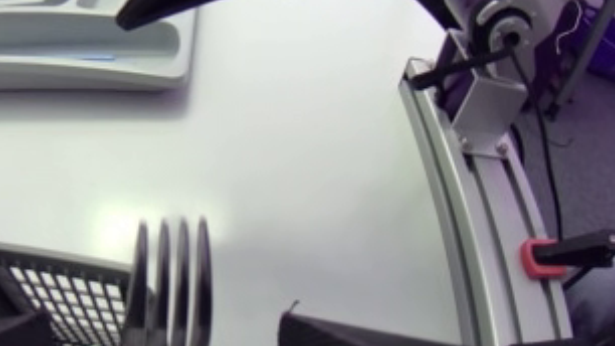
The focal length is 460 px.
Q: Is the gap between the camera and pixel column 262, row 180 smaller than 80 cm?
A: Yes.
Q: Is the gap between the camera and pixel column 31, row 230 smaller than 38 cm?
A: Yes.
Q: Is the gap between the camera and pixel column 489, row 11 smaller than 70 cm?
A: Yes.
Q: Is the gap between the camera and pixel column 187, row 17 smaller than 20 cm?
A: No.
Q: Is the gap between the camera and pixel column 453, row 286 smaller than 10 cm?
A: No.
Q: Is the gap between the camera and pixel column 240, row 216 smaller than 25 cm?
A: No.
